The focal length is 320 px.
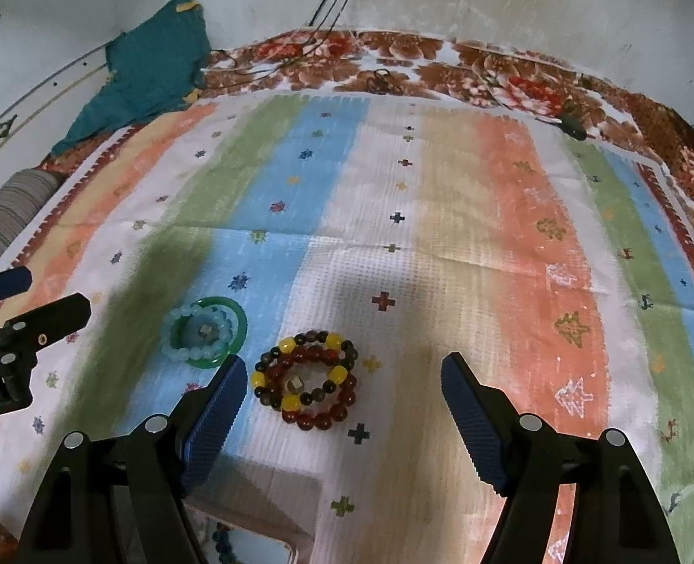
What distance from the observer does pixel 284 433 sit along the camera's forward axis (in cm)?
21.7

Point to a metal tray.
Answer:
(293, 559)

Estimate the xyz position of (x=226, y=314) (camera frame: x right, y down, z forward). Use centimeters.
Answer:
(-11.2, 3.0, 28.2)

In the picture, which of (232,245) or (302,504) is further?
(232,245)

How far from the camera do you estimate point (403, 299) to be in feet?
0.912

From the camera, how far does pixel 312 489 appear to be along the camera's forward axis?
0.190m

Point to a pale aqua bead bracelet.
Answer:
[208, 334]

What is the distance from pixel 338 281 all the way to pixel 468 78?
61.8 cm

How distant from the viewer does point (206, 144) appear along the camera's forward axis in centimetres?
47.6

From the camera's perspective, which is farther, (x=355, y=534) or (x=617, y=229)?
(x=617, y=229)

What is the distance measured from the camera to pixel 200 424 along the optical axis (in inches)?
2.99

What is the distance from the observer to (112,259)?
328 mm

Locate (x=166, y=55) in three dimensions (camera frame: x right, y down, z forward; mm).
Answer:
(-532, -664, 645)

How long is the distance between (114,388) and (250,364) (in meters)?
0.143

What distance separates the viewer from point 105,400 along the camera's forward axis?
0.220m

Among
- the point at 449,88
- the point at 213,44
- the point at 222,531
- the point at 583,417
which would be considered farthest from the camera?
the point at 213,44

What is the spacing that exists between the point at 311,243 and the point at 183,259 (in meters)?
0.147

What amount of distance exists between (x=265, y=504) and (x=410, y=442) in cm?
11.6

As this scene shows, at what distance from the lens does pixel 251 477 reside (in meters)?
0.196
